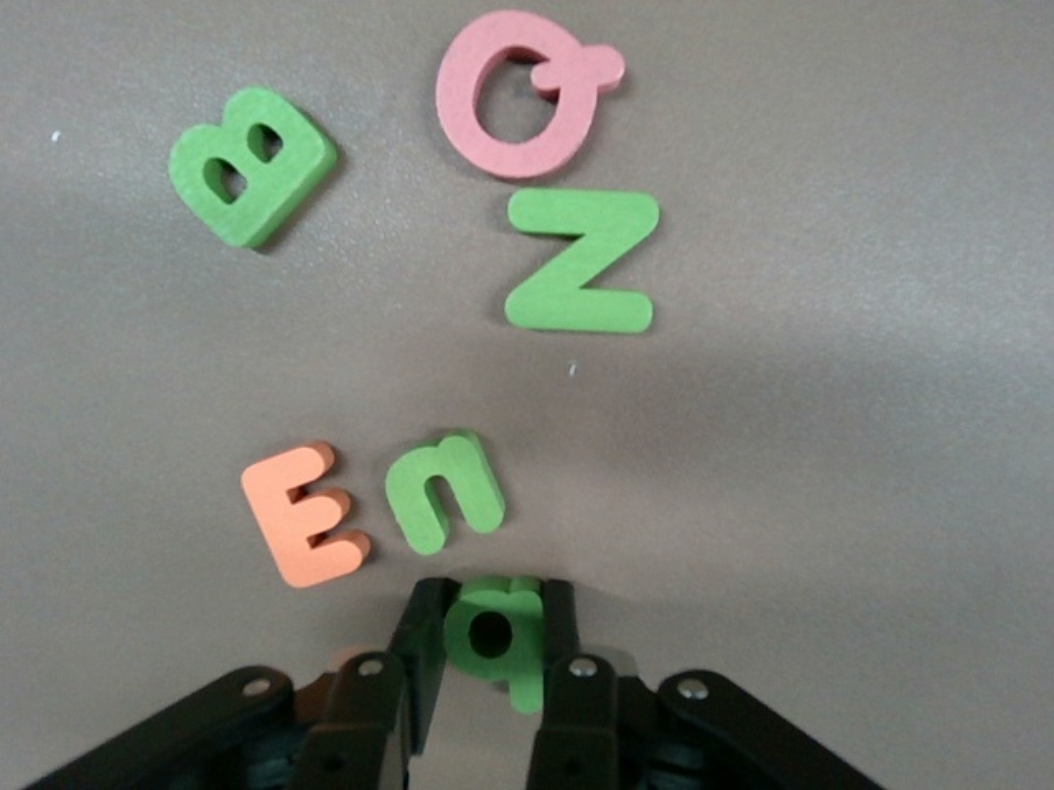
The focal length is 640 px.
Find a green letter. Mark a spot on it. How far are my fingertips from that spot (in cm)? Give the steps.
Where the fingertips would meet: pixel (492, 643), depth: about 16.4 cm
Green letter: pixel (455, 460), depth: about 14.4 cm
Ahead = object depth - fingertip depth = 14.4 - 16.4 = -2.0 cm
Right of the fingertips: about -0.7 cm
Down from the fingertips: about -4.9 cm
Straight-line distance = sqrt(ahead^2 + right^2 + down^2) = sqrt((-2.0)^2 + (-0.7)^2 + (-4.9)^2) = 5.3 cm
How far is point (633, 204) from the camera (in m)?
0.135
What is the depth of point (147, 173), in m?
0.143
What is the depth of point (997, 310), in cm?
14.5
